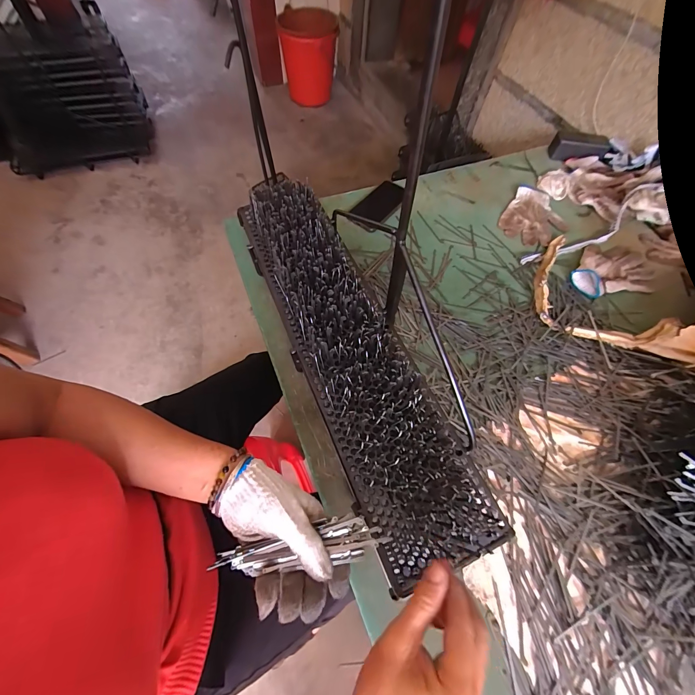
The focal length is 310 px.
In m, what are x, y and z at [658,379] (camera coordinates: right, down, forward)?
(0.538, 0.056, 0.530)

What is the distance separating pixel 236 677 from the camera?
1.167 ft

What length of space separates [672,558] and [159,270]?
169.5 centimetres

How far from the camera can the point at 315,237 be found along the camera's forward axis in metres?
0.465

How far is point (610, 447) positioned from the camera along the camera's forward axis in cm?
47.4

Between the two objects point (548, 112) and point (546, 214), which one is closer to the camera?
point (546, 214)

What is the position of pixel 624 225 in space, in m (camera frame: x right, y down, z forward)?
(0.664, -0.293, 0.735)

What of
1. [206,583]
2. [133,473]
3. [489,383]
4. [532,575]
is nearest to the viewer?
[133,473]

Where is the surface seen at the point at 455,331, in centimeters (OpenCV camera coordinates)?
(19.8, -2.9, 56.1)

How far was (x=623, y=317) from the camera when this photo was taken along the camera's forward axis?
599 millimetres

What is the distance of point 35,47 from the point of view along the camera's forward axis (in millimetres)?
1468

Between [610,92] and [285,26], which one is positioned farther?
[285,26]

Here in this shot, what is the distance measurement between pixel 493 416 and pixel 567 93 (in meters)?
1.107

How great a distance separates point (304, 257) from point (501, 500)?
0.444 metres

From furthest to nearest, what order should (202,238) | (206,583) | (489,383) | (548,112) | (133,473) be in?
(202,238) > (548,112) > (489,383) > (206,583) > (133,473)

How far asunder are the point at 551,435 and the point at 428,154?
52.74 inches

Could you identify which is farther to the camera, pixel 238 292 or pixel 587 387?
pixel 238 292

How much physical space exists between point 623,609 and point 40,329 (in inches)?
72.24

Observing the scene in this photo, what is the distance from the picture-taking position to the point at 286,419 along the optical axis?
107.8 centimetres

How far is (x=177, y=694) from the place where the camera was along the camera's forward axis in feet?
1.019

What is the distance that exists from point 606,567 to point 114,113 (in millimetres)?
2537

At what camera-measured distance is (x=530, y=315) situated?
584 millimetres

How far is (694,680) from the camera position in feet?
1.145
